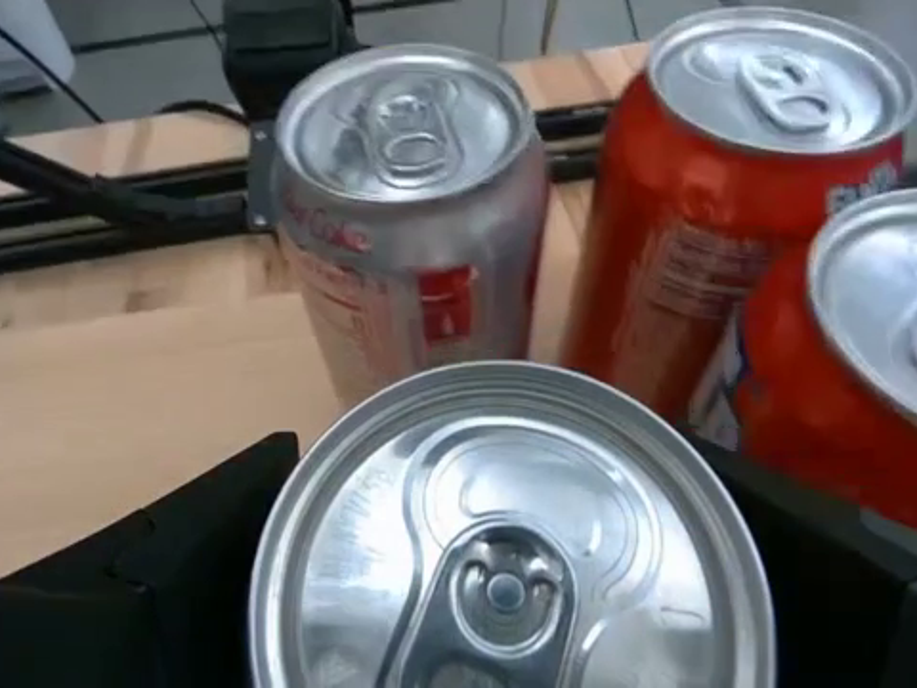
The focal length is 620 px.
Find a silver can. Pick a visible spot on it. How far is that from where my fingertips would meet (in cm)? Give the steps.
Where the fingertips would meet: at (484, 453), depth ≈ 10.9 cm
Silver can: at (511, 545), depth ≈ 7.5 cm
Ahead = object depth - fingertip depth = 7.5 - 10.9 = -3.4 cm
Right of the fingertips ≈ 0.0 cm
Down from the fingertips ≈ 0.5 cm
Distance = √(ahead² + right² + down²) = √((-3.4)² + 0.0² + 0.5²) = 3.4 cm
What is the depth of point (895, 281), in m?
0.113
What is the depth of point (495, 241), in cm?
13.8
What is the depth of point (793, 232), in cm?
13.5
